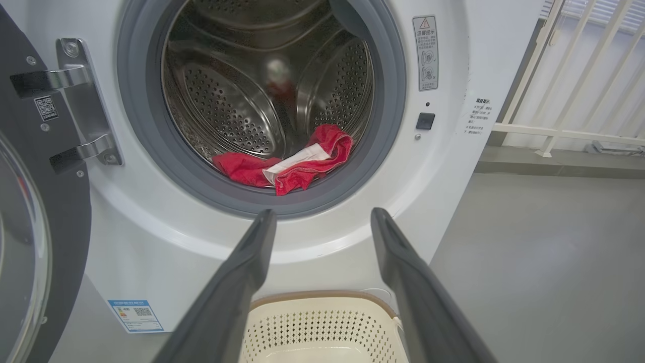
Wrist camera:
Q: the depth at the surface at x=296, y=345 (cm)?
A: ~49.2 cm
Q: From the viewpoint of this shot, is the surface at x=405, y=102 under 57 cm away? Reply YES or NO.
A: YES
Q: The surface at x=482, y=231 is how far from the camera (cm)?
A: ~85.3 cm
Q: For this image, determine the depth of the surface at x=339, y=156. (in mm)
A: ~409 mm
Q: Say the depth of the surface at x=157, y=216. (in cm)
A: ~34.4 cm
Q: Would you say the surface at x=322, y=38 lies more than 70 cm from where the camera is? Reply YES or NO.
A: NO
